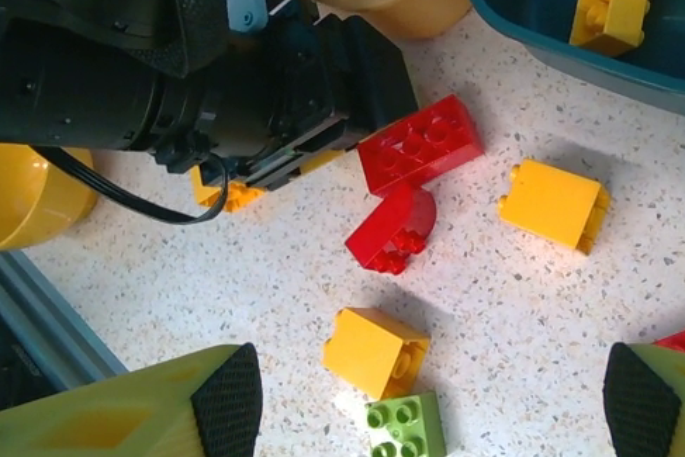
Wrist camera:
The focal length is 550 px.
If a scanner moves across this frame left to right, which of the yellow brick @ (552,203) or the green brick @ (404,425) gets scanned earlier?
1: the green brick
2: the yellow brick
1
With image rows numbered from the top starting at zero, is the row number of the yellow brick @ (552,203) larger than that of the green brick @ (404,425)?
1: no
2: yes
1
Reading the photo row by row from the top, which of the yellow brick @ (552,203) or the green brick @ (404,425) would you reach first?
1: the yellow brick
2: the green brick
1
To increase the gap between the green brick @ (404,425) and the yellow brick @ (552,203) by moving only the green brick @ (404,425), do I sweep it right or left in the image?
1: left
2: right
1
